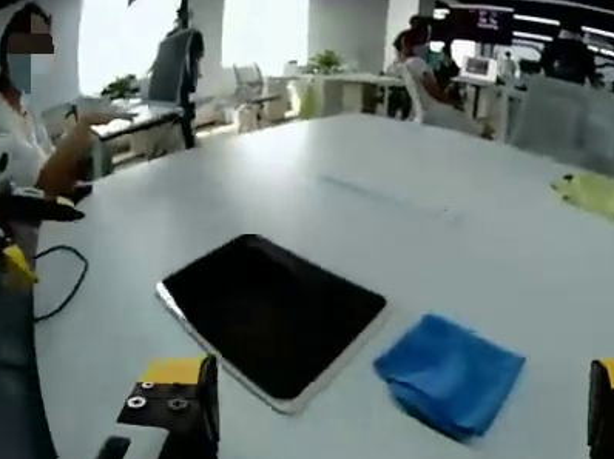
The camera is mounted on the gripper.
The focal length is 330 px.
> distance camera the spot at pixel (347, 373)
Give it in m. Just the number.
0.254
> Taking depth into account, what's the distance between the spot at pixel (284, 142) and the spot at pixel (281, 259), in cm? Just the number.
57.3
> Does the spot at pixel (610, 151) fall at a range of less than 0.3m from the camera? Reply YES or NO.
NO
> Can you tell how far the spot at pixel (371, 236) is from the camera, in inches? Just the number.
17.4
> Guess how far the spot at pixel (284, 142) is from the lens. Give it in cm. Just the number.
89.7
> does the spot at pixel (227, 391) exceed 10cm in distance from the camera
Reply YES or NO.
YES
